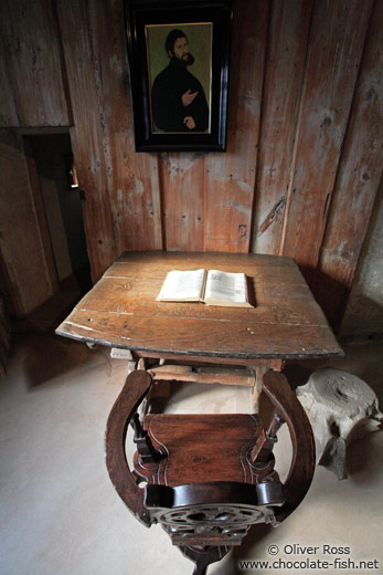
<question>Which sits closer to the camera, the desk top surface or the dark doorway at (x=59, y=222), in this frame?</question>
<answer>The desk top surface, by the look of it.</answer>
<question>How far is the open book at (x=205, y=288) to the desk top surface at (x=202, y=322)?</question>
<answer>They're about 0.7 ft apart.</answer>
<question>longest dimension the open book</question>
<answer>My estimate is 1.1 ft.</answer>
<question>what is distance of the open book to the camera</question>
<answer>I'd estimate 4.8 ft.</answer>
